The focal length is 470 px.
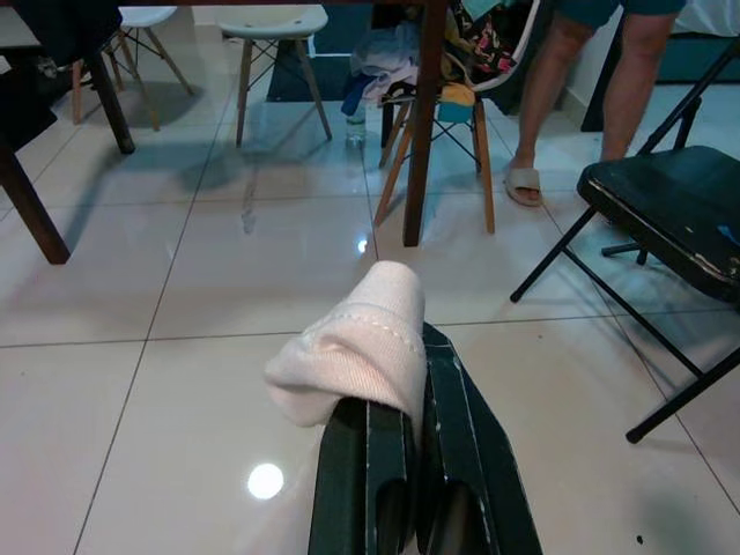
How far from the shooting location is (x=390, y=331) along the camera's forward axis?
76 mm

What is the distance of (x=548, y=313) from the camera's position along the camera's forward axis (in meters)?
1.18

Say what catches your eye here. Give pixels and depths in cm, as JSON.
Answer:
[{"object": "soft white knitted cloth", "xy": [353, 353], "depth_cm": 7.4}]

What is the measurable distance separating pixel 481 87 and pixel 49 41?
88.0cm

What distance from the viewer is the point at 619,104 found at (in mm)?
1303

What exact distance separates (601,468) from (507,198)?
0.89 m

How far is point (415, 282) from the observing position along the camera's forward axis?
0.318 feet

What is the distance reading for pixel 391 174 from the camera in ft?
4.37

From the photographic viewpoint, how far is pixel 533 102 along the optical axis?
142.8 centimetres

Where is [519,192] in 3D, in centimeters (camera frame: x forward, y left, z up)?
(151.9, -47.3, 27.6)

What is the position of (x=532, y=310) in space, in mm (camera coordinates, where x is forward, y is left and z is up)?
(1180, -399, -81)

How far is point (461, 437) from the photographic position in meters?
0.07

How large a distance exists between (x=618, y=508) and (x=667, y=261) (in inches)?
18.00

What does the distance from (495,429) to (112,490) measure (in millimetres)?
1000

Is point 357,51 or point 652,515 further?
point 357,51

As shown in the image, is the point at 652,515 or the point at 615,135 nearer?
the point at 652,515

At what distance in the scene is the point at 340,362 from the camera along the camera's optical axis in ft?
0.24

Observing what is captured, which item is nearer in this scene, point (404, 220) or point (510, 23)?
point (510, 23)
